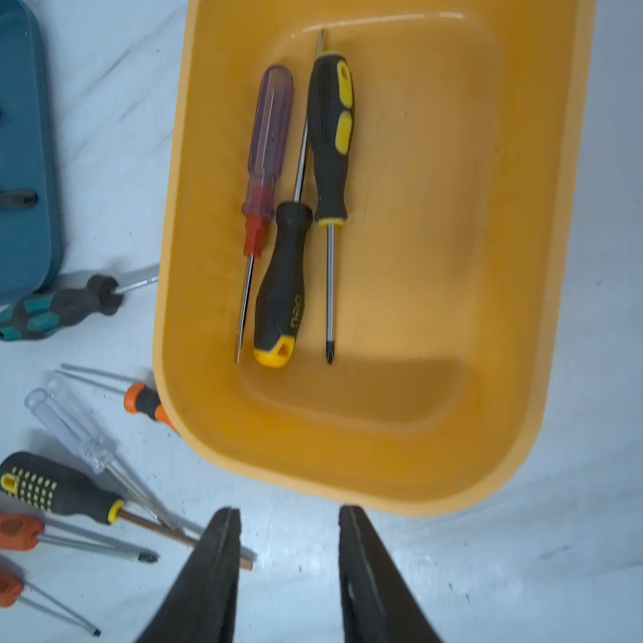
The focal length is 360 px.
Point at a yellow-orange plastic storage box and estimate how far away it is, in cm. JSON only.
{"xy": [404, 430], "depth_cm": 19.9}
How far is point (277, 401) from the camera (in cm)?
21.8
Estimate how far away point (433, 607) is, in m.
0.199
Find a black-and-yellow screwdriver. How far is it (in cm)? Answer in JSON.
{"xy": [329, 97], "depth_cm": 18.9}
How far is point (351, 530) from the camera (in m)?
0.083
